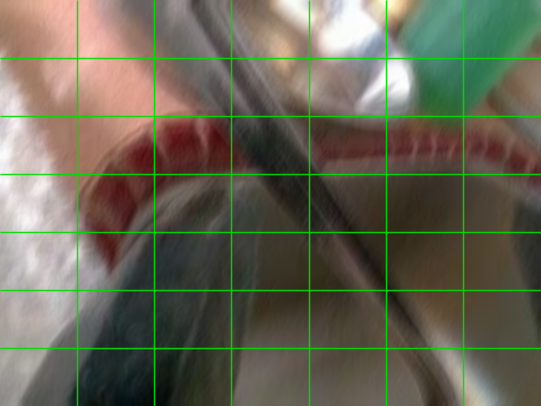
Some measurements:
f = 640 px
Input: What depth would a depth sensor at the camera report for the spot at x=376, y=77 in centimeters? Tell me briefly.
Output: Roughly 32 cm from the viewpoint.
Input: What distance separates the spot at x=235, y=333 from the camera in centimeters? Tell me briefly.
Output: Close to 8 cm.
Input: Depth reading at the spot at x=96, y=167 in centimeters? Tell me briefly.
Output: It's 17 cm away.
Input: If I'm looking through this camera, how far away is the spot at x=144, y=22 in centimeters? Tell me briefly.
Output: Its depth is about 7 cm.
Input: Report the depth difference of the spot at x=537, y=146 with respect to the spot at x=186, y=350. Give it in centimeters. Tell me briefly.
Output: by 34 cm
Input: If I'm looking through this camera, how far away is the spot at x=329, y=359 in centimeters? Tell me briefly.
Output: Depth: 38 cm.
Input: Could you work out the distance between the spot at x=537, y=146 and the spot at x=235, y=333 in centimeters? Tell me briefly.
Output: Roughly 37 cm.
